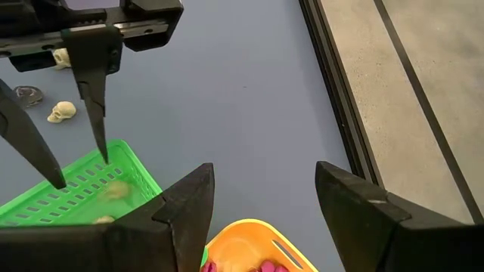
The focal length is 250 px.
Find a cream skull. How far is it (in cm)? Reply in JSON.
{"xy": [64, 109], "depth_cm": 22.8}
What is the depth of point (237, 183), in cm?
24.7
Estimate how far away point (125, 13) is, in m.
0.156
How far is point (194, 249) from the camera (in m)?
0.077
